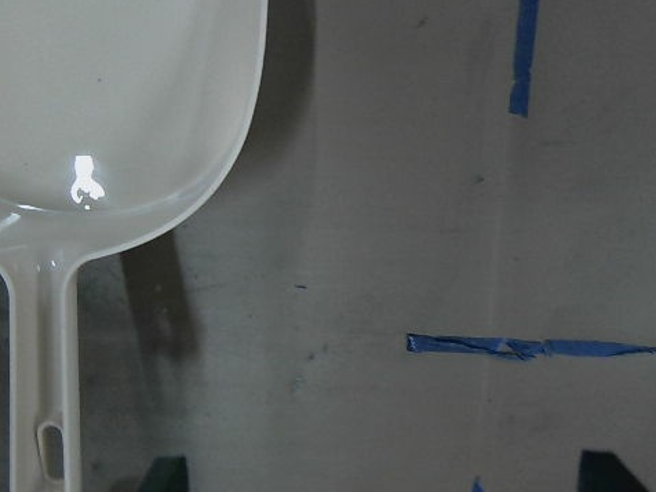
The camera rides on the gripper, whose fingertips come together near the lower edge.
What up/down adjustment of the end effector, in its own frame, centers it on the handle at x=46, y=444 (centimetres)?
5.3 centimetres down

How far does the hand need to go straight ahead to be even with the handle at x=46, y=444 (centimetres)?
14.1 centimetres

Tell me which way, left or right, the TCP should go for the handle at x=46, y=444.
Left

